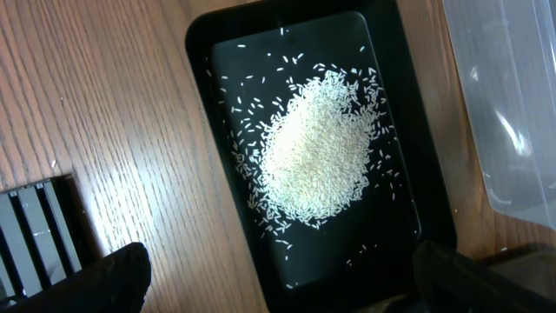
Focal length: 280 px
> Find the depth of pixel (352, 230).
28.6 centimetres
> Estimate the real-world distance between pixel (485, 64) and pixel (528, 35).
4.1 centimetres
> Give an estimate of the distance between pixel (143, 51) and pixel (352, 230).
26.2 centimetres
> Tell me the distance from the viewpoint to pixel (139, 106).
25.5 centimetres
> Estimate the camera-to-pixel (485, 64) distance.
26.7 centimetres
